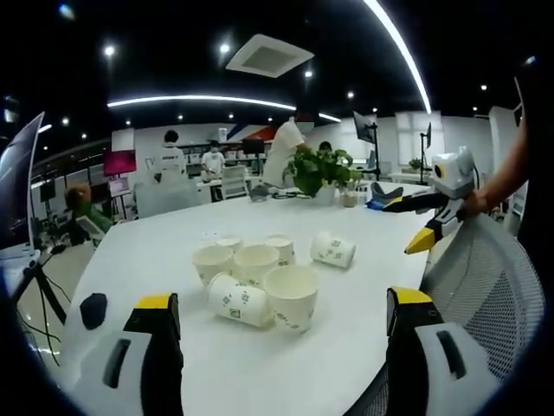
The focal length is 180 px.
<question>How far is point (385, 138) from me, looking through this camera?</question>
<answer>About 489 cm from the camera.</answer>
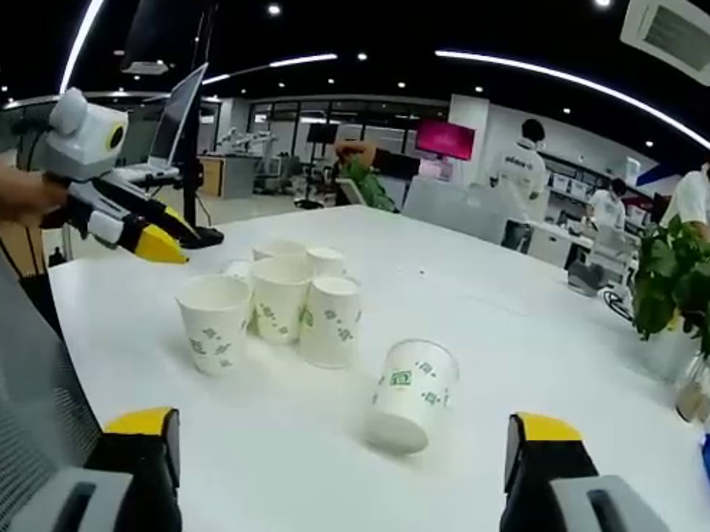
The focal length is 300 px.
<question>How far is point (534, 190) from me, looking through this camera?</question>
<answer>About 210 cm from the camera.</answer>
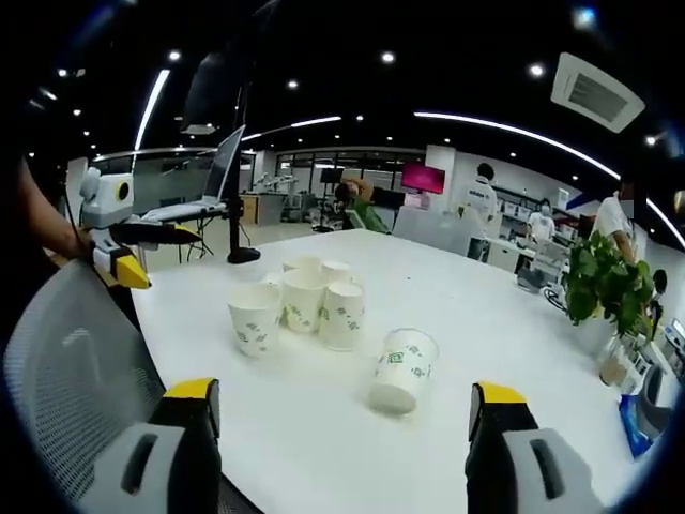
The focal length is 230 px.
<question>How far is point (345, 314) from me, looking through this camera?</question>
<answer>About 30 cm from the camera.</answer>
